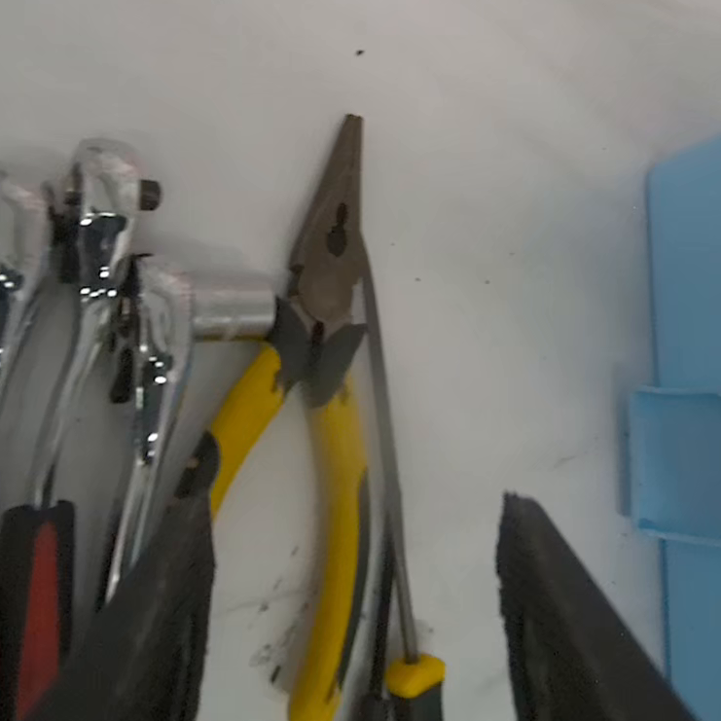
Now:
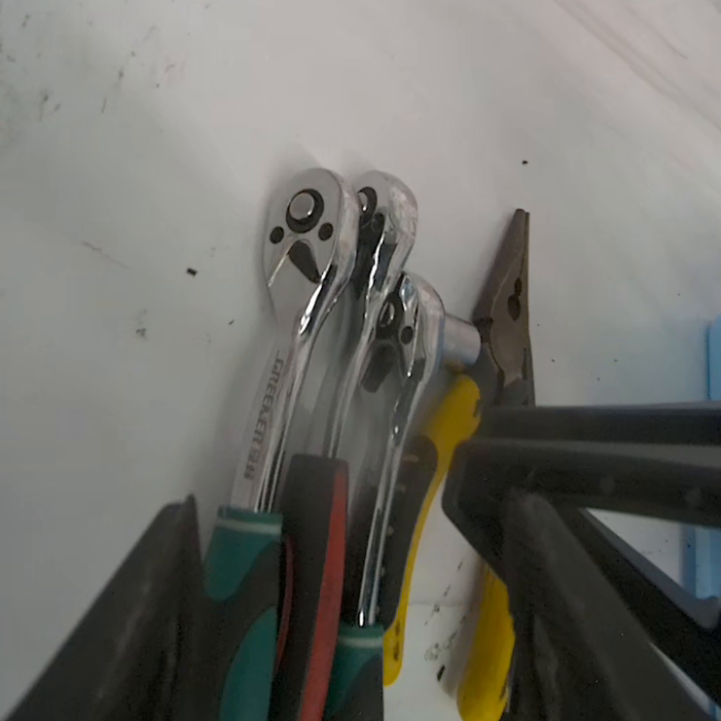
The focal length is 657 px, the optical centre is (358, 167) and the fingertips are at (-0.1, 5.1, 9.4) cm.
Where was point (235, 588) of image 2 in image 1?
out of view
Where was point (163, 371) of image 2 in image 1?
out of view
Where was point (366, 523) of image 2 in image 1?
[104, 566]
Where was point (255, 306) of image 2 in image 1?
out of view
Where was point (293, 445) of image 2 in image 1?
[3, 501]
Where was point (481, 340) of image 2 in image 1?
[281, 296]
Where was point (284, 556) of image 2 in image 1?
out of view
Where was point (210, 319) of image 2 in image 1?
out of view
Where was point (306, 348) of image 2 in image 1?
out of view
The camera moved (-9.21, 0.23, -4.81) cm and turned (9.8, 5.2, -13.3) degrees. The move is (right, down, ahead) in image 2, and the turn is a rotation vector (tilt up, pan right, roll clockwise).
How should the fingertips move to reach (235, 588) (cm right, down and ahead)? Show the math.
Match in image 1: out of view, so can't triangulate
Depth ≈ 14.8 cm
Right of the camera ≈ -2.8 cm
Down from the camera ≈ 8.9 cm
From the fingertips = (right, down, depth) − fingertips = (-2.8, 8.9, 14.8) − (-0.1, 5.1, 9.4) = (-2.7, 3.8, 5.4) cm
Would the fingertips close on that exact spot? no
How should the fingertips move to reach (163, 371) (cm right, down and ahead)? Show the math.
Match in image 1: out of view, so can't triangulate
Depth ≈ 17.1 cm
Right of the camera ≈ -5.1 cm
Down from the camera ≈ 5.0 cm
From the fingertips = (right, down, depth) − fingertips = (-5.1, 5.0, 17.1) − (-0.1, 5.1, 9.4) = (-5.0, -0.1, 7.7) cm
Would the fingertips close on that exact spot? no
